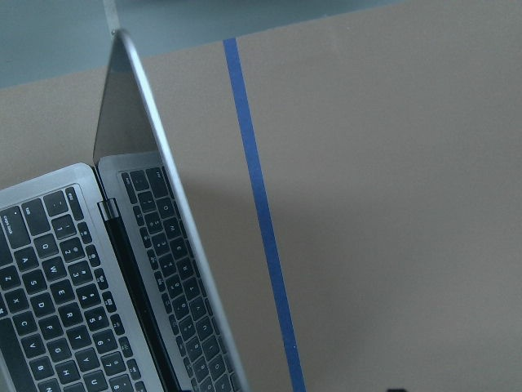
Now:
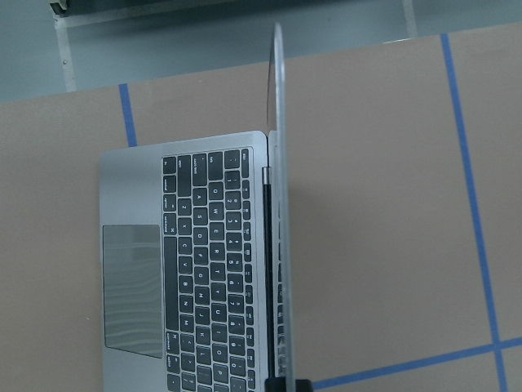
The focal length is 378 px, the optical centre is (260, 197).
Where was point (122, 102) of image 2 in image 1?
[226, 68]
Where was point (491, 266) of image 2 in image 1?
out of view
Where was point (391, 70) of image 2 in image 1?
out of view
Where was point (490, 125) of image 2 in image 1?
out of view
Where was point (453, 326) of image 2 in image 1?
out of view
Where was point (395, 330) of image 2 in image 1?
out of view
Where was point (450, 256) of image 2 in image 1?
out of view
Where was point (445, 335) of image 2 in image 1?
out of view
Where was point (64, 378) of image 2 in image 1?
out of view
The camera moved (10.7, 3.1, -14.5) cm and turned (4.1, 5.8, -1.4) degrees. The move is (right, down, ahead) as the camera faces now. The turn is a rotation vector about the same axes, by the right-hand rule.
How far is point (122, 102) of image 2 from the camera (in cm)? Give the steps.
Match in image 1: (226, 68)
Lens distortion: small
With the camera's turn undone = (226, 68) rotated by (-4.1, -5.8, 1.4) degrees = (191, 95)
Parallax in x = 191 - 122 = 69 px
Pixels from centre = 191 - 260 = -69 px
Depth = (focal length * move right - pixels from centre * move ahead) / parallax = (378 * 10.7 - (-69) * (-14.5)) / 69 = (4044.6 - 1000.5) / 69 = 3044.1 / 69 = 44.1 cm
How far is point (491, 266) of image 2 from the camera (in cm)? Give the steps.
Match in image 1: out of view, so can't triangulate
Depth: about 46.9 cm
